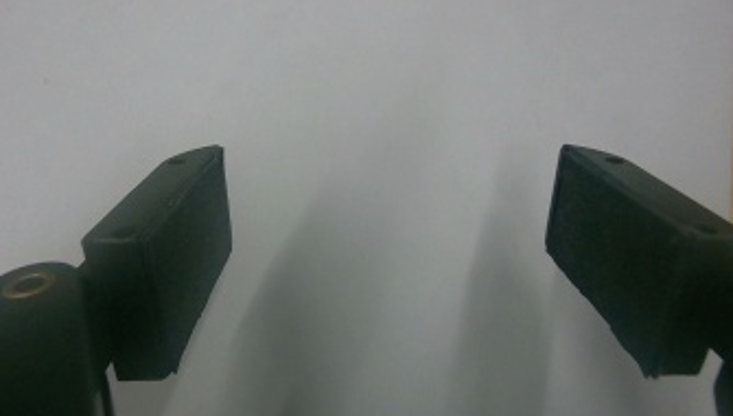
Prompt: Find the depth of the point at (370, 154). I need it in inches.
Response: 5.1 in

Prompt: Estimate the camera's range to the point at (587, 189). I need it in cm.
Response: 8.4 cm

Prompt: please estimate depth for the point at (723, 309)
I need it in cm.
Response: 7.0 cm

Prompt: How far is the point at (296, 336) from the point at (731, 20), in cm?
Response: 16.7 cm

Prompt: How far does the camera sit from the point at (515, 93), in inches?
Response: 5.5 in

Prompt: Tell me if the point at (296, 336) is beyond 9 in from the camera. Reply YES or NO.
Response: NO

